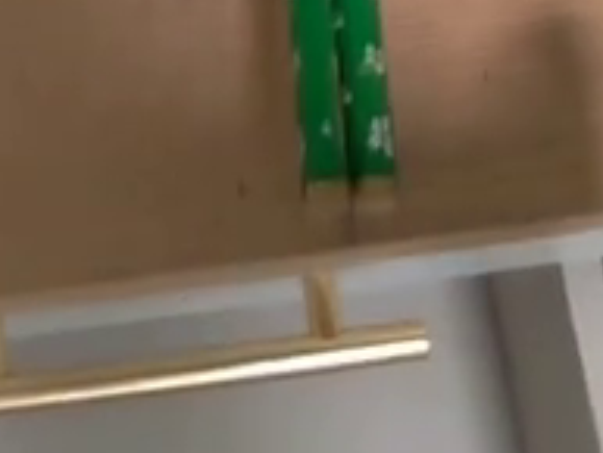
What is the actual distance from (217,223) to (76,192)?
0.025 meters

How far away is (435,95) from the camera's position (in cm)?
18.5

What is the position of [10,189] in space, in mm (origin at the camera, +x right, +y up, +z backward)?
(-52, 7, -179)

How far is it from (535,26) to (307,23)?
0.144 ft

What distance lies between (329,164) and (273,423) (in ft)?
1.350

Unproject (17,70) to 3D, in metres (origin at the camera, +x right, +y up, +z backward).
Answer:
(-0.052, 0.029, -0.182)

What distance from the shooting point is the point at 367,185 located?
178 mm

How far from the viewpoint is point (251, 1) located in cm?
18.6

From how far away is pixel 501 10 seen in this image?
7.42 inches

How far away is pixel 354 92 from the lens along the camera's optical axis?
0.573ft

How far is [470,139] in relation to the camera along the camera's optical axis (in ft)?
0.606

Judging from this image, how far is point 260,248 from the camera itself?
180 millimetres

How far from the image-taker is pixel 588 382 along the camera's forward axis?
1.485 feet

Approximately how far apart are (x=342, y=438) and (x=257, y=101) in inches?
16.13

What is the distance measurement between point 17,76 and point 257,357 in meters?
0.128

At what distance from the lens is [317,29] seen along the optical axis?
174 mm

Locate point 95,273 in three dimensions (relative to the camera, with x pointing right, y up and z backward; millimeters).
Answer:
(-36, -8, -178)
